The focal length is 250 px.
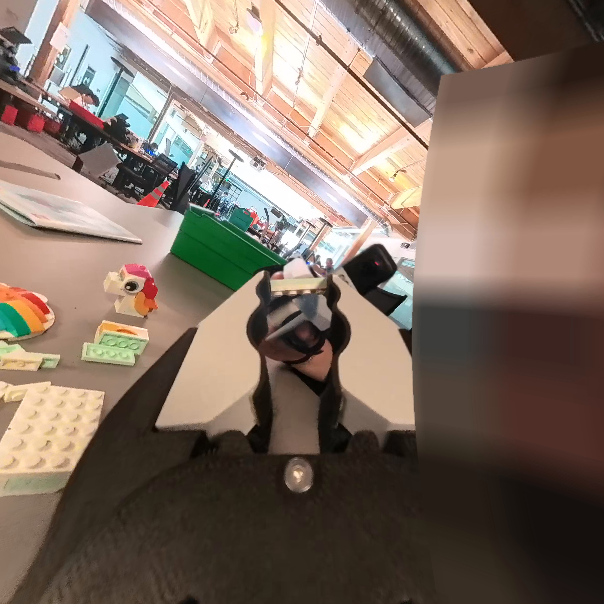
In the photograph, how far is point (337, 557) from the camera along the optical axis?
0.040 metres

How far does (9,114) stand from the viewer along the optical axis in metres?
3.797

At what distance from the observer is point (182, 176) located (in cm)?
206.2

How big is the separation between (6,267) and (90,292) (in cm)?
5.7

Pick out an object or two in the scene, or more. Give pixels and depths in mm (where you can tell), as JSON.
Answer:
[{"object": "grey table", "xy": [65, 261], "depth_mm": 264}, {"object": "white plate", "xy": [49, 434], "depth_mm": 116}, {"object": "green bin", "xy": [222, 251], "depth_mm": 506}, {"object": "booklet", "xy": [65, 215]}]

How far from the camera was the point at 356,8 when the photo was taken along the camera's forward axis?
6.024 feet

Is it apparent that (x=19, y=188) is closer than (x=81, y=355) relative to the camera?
No

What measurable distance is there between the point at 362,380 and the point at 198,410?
46 mm

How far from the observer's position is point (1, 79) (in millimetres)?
2207

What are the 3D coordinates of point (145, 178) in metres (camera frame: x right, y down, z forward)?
(-2.586, -2.040, 4.187)

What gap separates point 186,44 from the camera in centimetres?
472.7

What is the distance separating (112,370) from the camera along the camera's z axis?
7.22 inches

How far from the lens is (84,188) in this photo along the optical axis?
524 mm

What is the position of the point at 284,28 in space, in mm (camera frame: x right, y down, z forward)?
(-250, -3987, 3689)

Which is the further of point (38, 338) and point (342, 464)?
point (38, 338)

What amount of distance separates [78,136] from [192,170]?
13.978ft

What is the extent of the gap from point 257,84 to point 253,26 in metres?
1.563

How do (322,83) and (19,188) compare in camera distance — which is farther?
(322,83)
